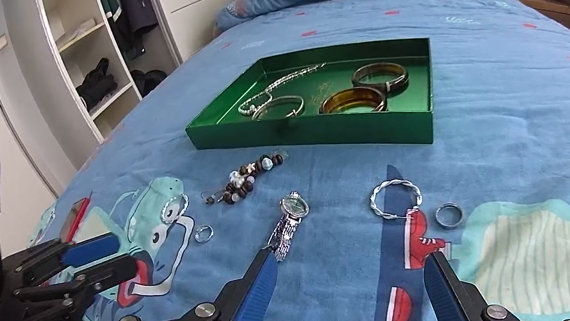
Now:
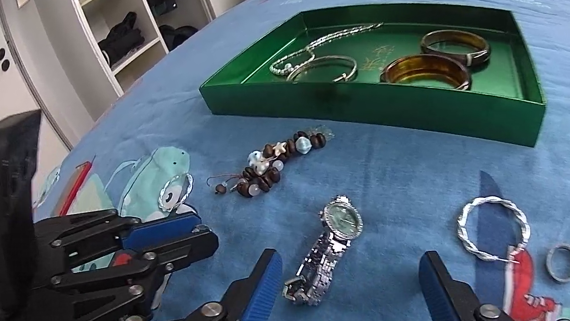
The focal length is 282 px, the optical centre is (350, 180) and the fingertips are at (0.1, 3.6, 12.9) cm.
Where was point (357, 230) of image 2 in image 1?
[305, 212]
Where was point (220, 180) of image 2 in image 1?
[209, 194]
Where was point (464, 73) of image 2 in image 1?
[382, 98]
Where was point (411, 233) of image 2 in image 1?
[339, 209]
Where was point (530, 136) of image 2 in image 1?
[427, 136]
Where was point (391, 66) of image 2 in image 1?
[326, 100]
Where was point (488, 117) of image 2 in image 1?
[395, 128]
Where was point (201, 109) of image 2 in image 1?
[186, 146]
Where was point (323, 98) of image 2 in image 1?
[280, 130]
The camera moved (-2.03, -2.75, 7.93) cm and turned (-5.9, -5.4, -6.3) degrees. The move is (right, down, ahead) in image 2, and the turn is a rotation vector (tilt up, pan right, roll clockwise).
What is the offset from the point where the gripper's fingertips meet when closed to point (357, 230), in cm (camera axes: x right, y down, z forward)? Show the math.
In image 1: (305, 212)
Lens distortion: small
With the camera's turn undone = (305, 212) rotated by (5.9, 5.4, 6.3) degrees = (330, 179)
Shift in y = 179 − 230 = -51 px
Pixels from centre = 179 − 180 = -1 px
Depth = (focal length × move down − pixels from centre × move ahead) / shift = (282 × (-2.75) − (-1) × 7.93) / (-51) = (-775.5 − (-7.93)) / (-51) = -767.57 / (-51) = 15.1 cm
Right of the camera = (x − centre x) × depth / focal length = (357 − 350) × 15.1 / 282 = 0.4 cm
Down from the camera = (y − centre y) × depth / focal length = (230 − 180) × 15.1 / 282 = 2.7 cm
Offset = (right, down, depth) − fingertips = (0.4, 2.7, 15.1) − (0.1, 3.6, 12.9) = (0.3, -0.9, 2.2) cm
Is that point where the fingertips would close? no
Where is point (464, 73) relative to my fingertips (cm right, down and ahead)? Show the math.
In image 1: (382, 98)
Lens distortion: too large to triangulate
Depth ≈ 20.2 cm
Right of the camera ≈ 9.1 cm
Down from the camera ≈ -8.6 cm
Offset = (right, down, depth) − fingertips = (9.1, -8.6, 20.2) − (0.1, 3.6, 12.9) = (9.0, -12.2, 7.3) cm
Is that point where the fingertips would close? no
